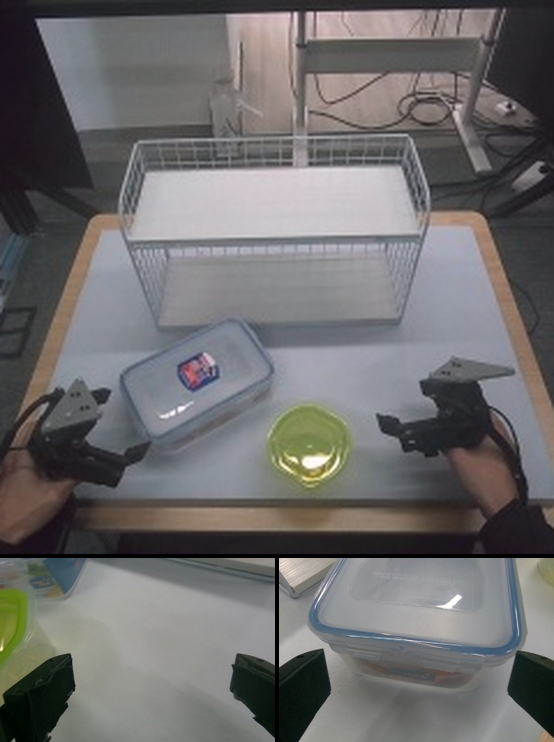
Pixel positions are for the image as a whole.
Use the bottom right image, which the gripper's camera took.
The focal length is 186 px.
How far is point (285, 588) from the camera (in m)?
0.209
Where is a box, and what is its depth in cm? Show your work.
Position in the image: (417, 613)
Edge pixels: (309, 624), (526, 624)
Size in the image = 526 - 309 = 217 px
True size ≈ 12.6 cm
Distance = focal length · true size / size in the image = 186 · 12.6 / 217 = 10.8 cm
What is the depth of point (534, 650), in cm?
16.9
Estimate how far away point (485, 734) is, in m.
0.135
